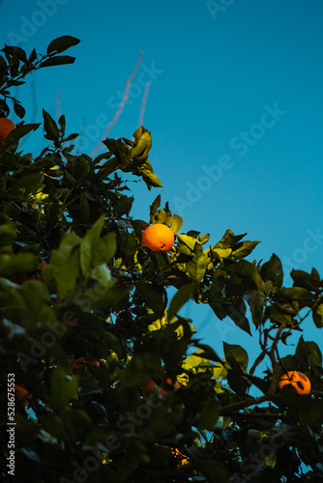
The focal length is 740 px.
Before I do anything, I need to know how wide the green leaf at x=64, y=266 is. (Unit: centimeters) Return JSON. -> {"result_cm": 4.7}
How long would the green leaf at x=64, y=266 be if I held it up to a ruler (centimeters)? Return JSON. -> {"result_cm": 10.3}
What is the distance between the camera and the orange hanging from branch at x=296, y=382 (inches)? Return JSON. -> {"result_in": 58.1}
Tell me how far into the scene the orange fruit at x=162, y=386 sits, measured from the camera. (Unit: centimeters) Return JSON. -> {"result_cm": 154.1}
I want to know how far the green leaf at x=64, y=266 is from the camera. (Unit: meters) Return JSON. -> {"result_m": 1.189}
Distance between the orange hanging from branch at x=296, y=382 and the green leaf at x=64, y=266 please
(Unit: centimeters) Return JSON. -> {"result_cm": 56.7}
